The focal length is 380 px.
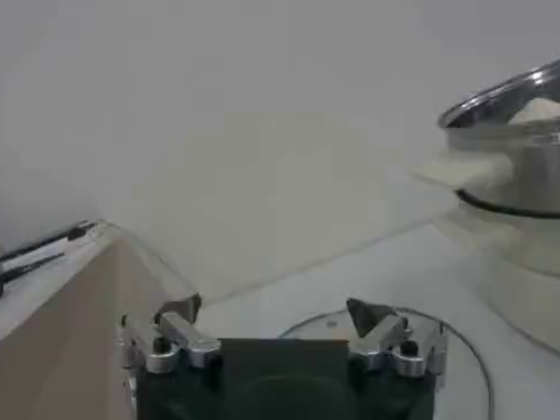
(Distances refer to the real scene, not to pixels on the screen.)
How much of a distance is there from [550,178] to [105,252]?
2.233 feet

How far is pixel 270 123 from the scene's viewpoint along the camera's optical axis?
0.65 metres

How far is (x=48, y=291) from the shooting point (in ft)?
1.50

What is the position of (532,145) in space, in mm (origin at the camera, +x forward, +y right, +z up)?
(275, 177, 46)

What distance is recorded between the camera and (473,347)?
39.9 cm

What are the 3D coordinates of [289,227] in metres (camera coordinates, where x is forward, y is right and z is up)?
(0.700, 0.016, -0.033)

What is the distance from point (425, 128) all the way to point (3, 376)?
983 millimetres

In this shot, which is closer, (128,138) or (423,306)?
(423,306)

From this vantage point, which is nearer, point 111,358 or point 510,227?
point 510,227

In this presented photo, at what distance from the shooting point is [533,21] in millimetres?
615

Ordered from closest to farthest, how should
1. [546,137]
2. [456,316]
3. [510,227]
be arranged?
[546,137], [510,227], [456,316]

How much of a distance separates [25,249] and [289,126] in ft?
1.66

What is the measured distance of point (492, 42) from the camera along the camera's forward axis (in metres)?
0.62

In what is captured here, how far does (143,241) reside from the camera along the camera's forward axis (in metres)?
0.70

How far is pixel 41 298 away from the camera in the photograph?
43.9 centimetres

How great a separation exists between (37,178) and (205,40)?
396 millimetres

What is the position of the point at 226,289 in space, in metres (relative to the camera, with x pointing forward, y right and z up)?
(0.732, -0.106, -0.155)

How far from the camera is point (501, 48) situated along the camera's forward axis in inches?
24.56

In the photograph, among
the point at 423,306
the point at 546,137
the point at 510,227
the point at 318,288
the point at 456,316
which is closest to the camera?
the point at 546,137

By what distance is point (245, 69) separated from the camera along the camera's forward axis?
620 millimetres

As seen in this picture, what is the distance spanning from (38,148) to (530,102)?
0.74 m

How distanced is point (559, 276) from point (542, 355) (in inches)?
3.61
